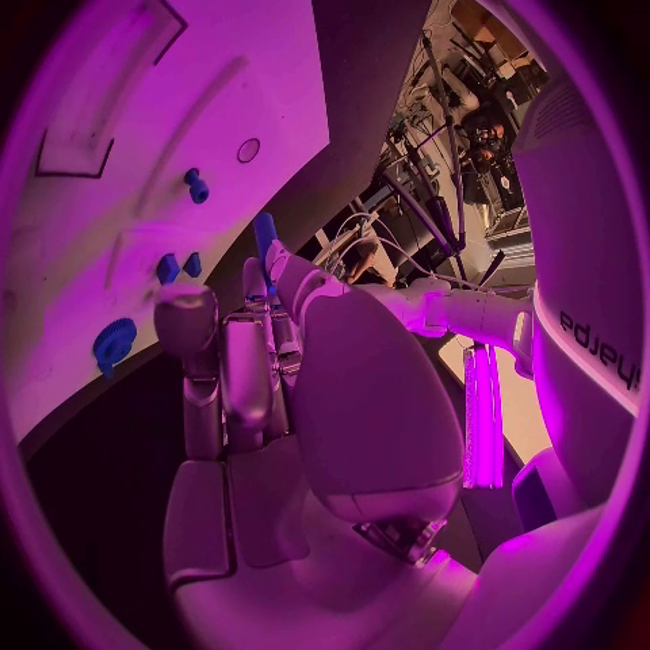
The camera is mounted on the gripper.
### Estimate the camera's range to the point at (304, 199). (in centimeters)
31.1

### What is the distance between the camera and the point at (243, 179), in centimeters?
14.8

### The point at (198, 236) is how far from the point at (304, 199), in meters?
0.212

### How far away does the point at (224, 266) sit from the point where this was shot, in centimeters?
28.9

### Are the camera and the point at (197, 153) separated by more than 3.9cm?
yes

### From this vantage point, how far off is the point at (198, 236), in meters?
0.162

